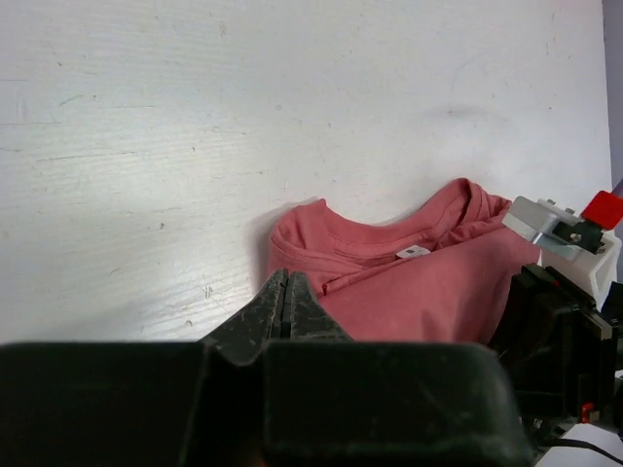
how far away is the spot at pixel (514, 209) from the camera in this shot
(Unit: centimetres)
27.3 cm
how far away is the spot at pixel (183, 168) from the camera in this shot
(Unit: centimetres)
20.6 cm
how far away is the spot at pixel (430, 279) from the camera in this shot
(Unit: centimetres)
26.7 cm
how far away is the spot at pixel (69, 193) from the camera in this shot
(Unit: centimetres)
17.6 cm
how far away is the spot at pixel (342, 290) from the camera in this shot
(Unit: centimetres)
25.0 cm
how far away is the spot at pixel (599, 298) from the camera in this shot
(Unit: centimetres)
24.8 cm
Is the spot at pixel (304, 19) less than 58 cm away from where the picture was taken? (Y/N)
Y
